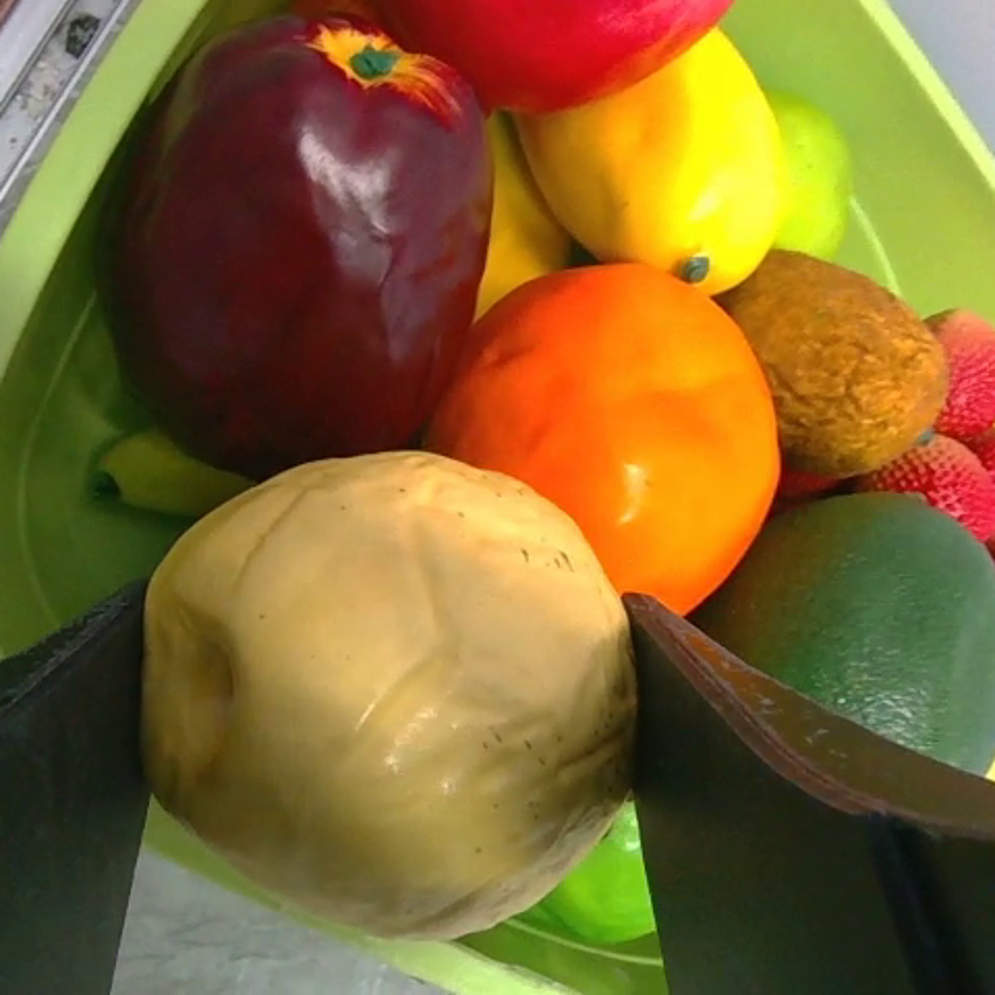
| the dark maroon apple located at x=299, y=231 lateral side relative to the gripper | left |
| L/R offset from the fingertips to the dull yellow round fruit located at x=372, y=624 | 0.002m left |
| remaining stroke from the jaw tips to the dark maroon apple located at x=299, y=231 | 0.045m |
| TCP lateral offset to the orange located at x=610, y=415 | 0.038m right |
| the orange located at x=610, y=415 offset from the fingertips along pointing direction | 0.040m |
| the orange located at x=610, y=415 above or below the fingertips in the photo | above |
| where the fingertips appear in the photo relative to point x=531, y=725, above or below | above |
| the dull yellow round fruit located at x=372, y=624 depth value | 0.111m |
